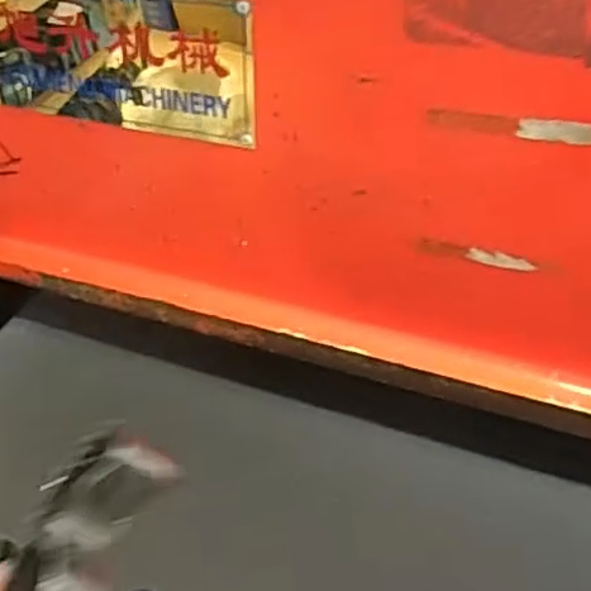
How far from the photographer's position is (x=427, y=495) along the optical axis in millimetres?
644

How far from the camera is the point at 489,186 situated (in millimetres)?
494

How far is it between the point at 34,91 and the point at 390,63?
280 millimetres

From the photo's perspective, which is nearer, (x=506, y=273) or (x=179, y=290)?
(x=506, y=273)

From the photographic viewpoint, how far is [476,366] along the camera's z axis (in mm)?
566

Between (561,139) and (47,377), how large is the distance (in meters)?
0.47

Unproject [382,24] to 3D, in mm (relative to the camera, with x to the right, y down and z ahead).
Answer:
(51, -160, 453)

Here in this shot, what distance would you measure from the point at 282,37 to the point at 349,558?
41.8 centimetres

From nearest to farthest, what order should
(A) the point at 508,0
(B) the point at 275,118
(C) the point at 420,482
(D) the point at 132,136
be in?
(A) the point at 508,0 < (B) the point at 275,118 < (D) the point at 132,136 < (C) the point at 420,482

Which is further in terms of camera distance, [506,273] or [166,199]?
[166,199]

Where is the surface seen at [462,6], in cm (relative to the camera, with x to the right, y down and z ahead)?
(9.2, -16.1, 43.0)

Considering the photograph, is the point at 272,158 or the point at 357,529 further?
the point at 357,529

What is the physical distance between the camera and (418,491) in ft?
2.12

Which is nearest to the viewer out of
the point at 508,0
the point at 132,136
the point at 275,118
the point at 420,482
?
the point at 508,0

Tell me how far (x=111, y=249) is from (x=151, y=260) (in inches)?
1.42

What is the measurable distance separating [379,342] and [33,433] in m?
0.31

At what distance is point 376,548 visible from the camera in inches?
25.76

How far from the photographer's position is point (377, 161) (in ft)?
1.67

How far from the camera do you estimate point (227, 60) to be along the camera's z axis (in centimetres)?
50.0

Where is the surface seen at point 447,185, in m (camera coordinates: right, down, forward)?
(0.096, -0.071, 0.503)

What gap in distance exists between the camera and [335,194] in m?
0.53

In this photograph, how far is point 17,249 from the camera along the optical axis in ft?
2.16

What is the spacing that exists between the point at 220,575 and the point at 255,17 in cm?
45.4
